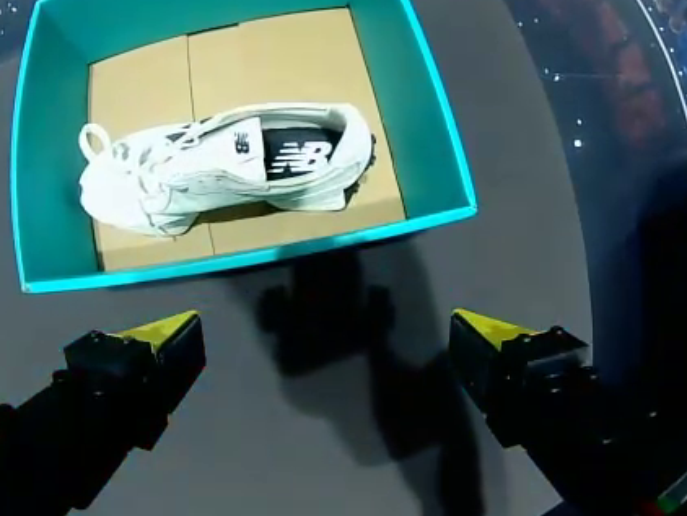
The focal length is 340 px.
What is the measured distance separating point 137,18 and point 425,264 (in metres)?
0.437

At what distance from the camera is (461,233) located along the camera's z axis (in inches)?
15.40

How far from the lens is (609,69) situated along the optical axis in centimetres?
45.2

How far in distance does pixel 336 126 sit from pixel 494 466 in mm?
505

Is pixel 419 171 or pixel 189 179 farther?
pixel 419 171

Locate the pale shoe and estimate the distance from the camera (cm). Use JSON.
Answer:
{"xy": [205, 174], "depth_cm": 23.0}

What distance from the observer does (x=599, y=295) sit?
44.1cm

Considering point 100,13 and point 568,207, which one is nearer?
point 100,13

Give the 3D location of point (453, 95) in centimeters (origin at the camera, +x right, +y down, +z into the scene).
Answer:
(14.4, -20.2, 39.1)

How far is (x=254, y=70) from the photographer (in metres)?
0.342

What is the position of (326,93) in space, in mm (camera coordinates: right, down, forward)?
(-18, -183, 356)

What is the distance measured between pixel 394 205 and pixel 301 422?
26.8cm

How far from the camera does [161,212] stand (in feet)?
0.877

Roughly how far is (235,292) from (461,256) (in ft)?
0.844

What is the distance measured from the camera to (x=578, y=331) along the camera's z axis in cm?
42.9

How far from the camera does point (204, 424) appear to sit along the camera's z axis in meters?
0.349

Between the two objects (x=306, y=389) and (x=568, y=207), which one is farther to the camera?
(x=568, y=207)

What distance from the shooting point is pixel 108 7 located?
22.9 centimetres
